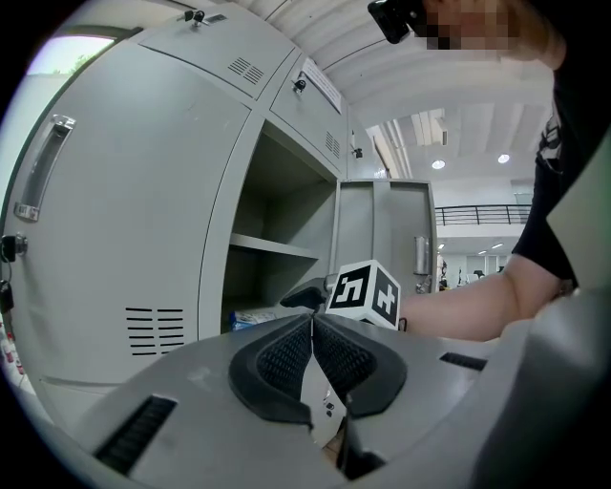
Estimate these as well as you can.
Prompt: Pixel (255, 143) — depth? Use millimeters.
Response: Roughly 200 millimeters

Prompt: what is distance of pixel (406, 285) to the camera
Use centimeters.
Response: Roughly 29.3 centimeters

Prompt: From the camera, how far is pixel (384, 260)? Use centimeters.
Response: Roughly 31.2 centimeters

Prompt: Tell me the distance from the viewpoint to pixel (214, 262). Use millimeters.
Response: Roughly 163 millimeters

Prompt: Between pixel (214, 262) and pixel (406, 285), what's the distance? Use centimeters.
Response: Roughly 38.0 centimeters

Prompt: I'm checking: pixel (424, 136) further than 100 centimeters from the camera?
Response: Yes

